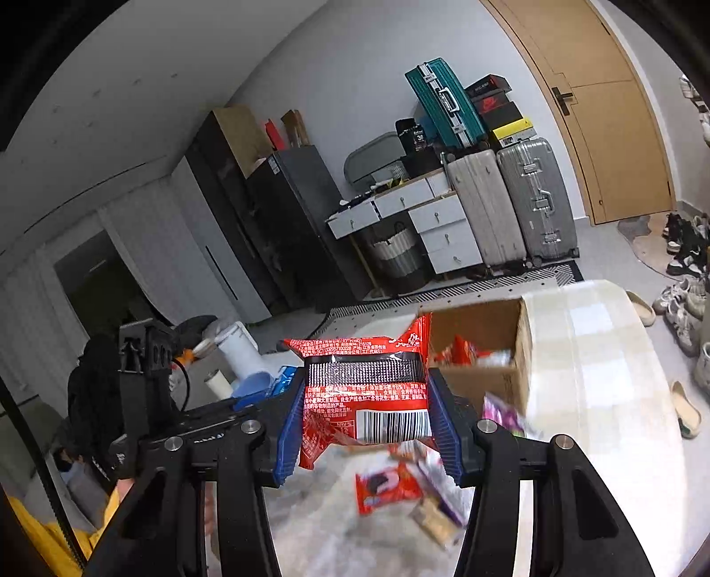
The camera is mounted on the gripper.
Input: Estimate how far from the lens pixel (343, 216) is.
1) 6.9 ft 2) 13.5 ft
Output: 1
Input: Could you estimate how far the red pack at (364, 391) is from the camera?
1) 0.4 ft 2) 0.6 ft
Output: 1
Input: What's the camera's distance to pixel (368, 167)?
1) 1.7 ft 2) 7.0 ft 3) 14.5 ft 4) 3.4 ft
Output: 2
Input: From where this photo was taken, how far away is pixel (530, 261)?
1) 9.9 ft 2) 5.3 ft
Output: 2
Input: Where along the depth axis is pixel (383, 257), counting from the camera?
1) 14.9 ft 2) 7.0 ft 3) 3.3 ft
Output: 2
Input: Check if pixel (318, 307) is closer to camera than pixel (419, 263).
1) No 2) Yes
Output: 1
Input: Camera-to-pixel (435, 473) range?
1) 0.5 ft 2) 0.8 ft
Output: 2
